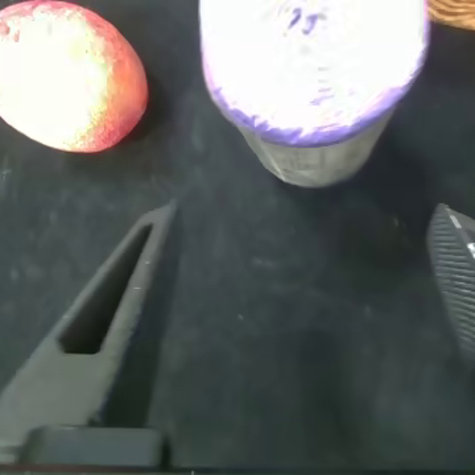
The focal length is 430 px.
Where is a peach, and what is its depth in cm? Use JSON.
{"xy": [57, 63], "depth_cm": 18.1}
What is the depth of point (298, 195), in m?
0.231
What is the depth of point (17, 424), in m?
0.069
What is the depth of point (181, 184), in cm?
23.8
